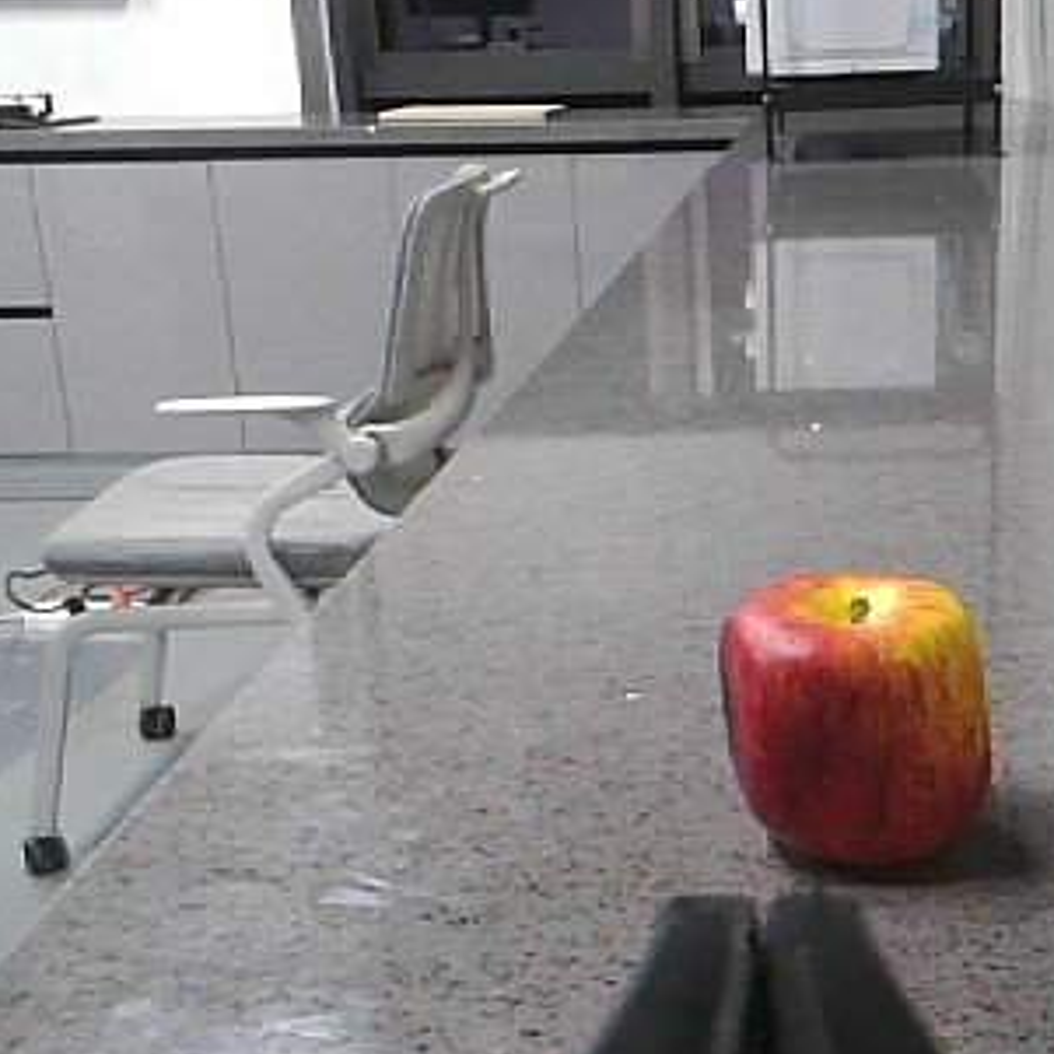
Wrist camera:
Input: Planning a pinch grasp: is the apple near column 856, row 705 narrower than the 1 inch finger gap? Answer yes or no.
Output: No.
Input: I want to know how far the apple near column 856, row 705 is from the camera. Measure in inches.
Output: 16.1 inches.
